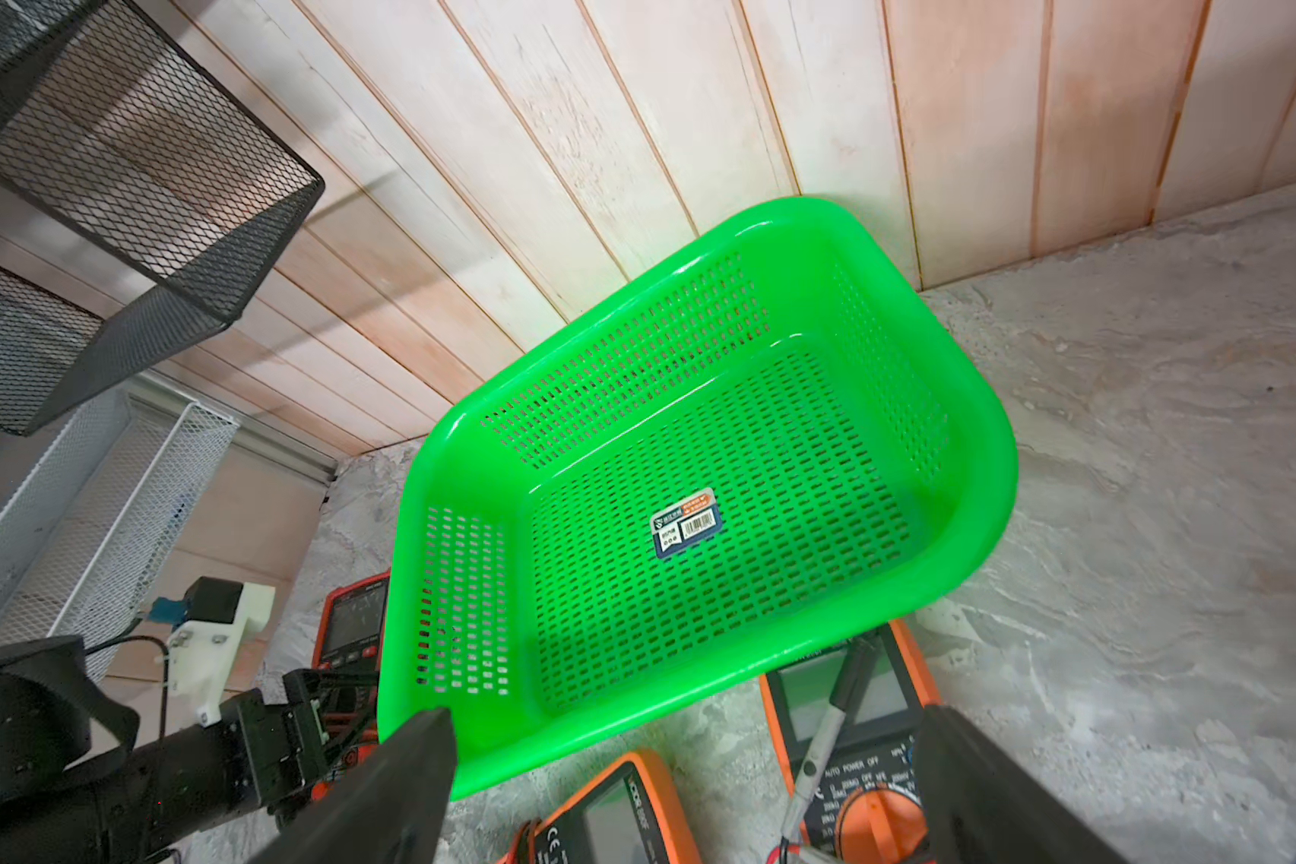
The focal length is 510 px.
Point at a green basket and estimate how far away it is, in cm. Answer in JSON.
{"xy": [999, 473], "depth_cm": 21.1}
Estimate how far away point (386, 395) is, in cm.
58.0
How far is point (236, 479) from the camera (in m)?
0.630
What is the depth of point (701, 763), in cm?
30.8
